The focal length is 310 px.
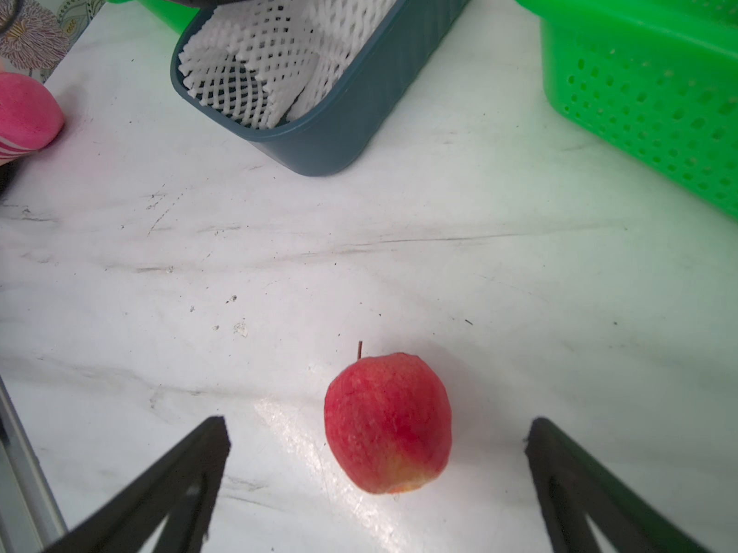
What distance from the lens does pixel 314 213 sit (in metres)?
0.234

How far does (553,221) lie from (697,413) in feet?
0.344

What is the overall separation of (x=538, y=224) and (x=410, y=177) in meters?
0.088

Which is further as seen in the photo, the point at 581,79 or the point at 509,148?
the point at 509,148

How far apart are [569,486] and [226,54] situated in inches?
9.80

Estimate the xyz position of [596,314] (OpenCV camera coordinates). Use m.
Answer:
(0.119, 0.018, 0.160)

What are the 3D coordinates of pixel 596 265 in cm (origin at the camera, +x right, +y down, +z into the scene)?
(12.4, -0.6, 16.5)

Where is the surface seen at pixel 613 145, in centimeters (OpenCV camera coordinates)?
(13.6, -6.8, 16.6)

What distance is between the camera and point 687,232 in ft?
0.510

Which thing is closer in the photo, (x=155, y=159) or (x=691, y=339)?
(x=691, y=339)

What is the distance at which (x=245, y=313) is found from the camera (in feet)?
0.761

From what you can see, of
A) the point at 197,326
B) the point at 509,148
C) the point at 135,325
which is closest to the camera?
the point at 509,148

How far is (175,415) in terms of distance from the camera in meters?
0.230

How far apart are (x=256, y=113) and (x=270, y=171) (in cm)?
6.3

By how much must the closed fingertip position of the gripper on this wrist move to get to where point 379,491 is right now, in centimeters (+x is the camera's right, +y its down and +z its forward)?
(0.1, 3.4, 3.3)

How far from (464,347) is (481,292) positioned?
0.105 feet

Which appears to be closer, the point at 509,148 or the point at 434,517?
the point at 434,517

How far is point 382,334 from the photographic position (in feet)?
0.638

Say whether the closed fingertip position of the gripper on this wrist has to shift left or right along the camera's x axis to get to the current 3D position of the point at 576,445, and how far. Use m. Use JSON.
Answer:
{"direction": "right", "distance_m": 0.050}

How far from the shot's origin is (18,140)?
35.6 centimetres

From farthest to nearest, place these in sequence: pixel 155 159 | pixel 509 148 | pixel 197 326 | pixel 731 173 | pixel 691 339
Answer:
1. pixel 155 159
2. pixel 197 326
3. pixel 509 148
4. pixel 691 339
5. pixel 731 173

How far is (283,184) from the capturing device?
0.252m

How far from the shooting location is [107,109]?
0.374m

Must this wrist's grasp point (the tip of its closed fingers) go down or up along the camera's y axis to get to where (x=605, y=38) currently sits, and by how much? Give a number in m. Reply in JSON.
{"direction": "up", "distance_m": 0.123}

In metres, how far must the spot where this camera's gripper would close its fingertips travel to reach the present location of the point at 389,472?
0.038

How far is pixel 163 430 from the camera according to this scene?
0.754 ft

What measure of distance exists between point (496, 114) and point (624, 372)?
16.2cm
